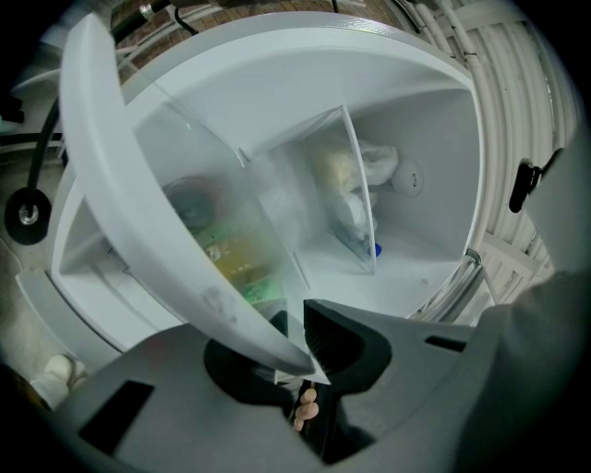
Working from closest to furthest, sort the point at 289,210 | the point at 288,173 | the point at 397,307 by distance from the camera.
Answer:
the point at 397,307 < the point at 288,173 < the point at 289,210

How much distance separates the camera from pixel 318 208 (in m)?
0.550

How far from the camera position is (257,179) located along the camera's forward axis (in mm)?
448

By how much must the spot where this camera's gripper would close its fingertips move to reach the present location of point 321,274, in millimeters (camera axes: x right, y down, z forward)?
(76, 80, 334)

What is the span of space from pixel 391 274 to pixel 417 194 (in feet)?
0.808

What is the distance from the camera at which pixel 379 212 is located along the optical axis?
1.736ft

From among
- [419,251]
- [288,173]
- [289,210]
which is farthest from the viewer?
[289,210]

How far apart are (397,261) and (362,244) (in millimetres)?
120

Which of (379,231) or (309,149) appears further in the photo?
(379,231)

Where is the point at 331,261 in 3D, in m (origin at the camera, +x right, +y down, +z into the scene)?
(0.122, 0.097, 0.475)

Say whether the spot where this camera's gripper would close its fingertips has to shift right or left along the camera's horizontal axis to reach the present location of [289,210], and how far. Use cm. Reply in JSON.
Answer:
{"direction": "left", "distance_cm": 3.3}

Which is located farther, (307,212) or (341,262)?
(307,212)

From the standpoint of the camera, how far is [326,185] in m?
0.430

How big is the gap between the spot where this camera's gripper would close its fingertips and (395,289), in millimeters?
325

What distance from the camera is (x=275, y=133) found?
24.1 centimetres

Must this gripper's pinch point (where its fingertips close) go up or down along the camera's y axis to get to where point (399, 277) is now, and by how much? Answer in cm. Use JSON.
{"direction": "down", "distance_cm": 6.5}

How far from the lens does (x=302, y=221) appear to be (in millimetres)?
553

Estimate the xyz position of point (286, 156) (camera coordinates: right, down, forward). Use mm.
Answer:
(-32, -267, 443)

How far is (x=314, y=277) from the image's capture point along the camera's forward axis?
0.446 metres

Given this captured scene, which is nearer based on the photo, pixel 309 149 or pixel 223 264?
pixel 223 264

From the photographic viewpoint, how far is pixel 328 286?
0.397 metres

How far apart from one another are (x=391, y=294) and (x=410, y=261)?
0.123 meters

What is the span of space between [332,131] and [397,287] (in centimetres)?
49.5

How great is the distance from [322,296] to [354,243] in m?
0.196

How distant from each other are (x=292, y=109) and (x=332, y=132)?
0.995ft

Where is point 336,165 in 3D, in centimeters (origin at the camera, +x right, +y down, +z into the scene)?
(10.5, -17.7, 33.2)

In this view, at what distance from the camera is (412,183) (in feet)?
1.048
